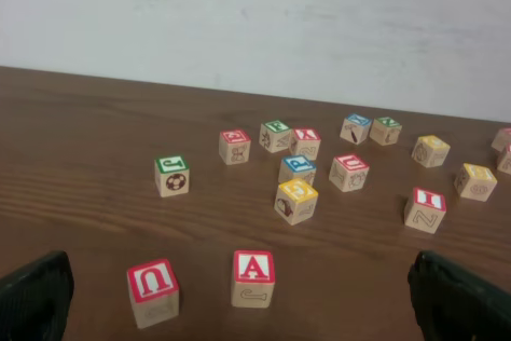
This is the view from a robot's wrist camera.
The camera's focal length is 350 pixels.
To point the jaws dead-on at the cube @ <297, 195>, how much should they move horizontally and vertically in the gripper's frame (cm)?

5.7 centimeters to the right / 12.1 centimeters down

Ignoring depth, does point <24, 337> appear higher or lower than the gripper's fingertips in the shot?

lower

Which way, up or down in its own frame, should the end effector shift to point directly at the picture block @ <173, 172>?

down

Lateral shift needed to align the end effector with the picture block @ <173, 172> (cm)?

6.7 centimeters to the left

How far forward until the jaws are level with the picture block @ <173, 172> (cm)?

23.8 centimeters

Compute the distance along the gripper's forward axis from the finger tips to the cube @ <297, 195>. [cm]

21.6 centimeters

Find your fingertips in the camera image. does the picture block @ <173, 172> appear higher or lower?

higher

